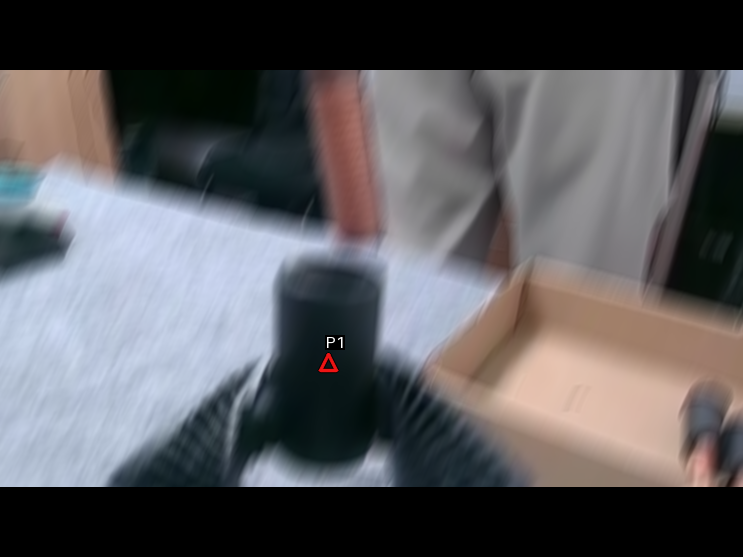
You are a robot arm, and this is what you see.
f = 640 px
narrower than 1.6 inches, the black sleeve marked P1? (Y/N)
Y
